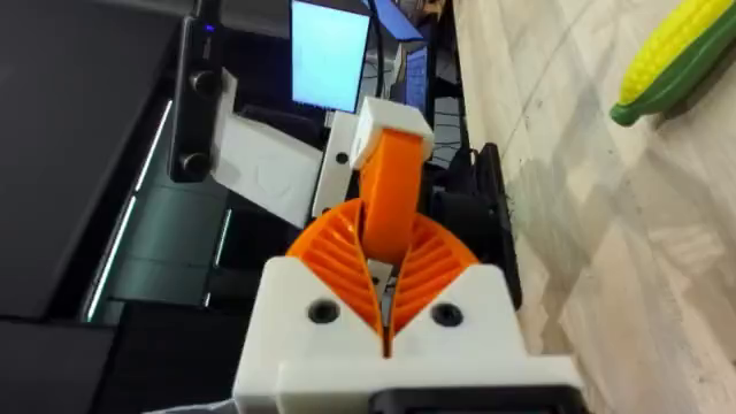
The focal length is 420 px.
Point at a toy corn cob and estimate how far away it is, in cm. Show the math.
Position in the image: (679, 58)
Endpoints: (648, 38), (699, 82)
Span in pixels = √((699 - 648)² + (82 - 38)²) = 67 px
Physical span ≈ 3.4 cm
Distance from the camera = focal length × physical span / span in pixels = 420 × 3.4 / 67 = 21.3 cm
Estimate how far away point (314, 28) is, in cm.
179.6
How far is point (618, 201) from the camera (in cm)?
27.4
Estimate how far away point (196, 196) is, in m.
4.16
